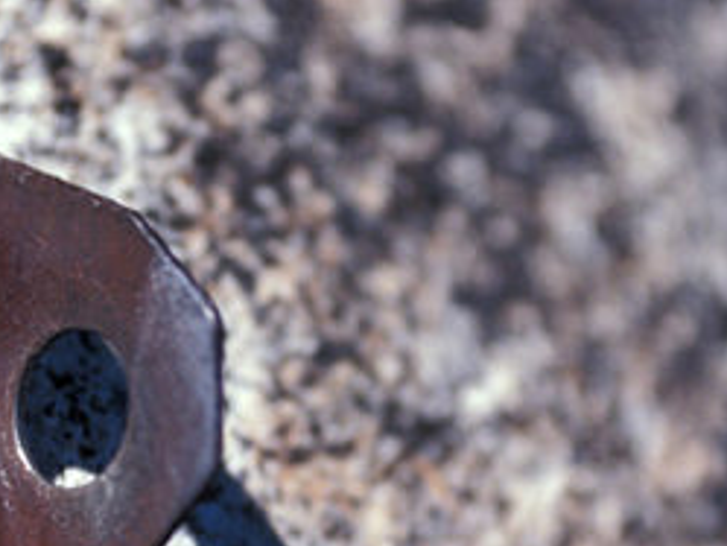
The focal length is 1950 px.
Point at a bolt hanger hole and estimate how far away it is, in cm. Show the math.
Pixel: (71, 407)
Edges: (65, 486), (80, 331)
Size in pixels = √((80 − 65)² + (486 − 331)²) = 156 px
Actual size ≈ 1.7 cm
Distance = focal length × actual size ÷ size in pixels = 1950 × 1.7 ÷ 156 = 21.2 cm
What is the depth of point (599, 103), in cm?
28.4
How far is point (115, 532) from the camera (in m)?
0.184
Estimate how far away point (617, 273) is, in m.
0.274
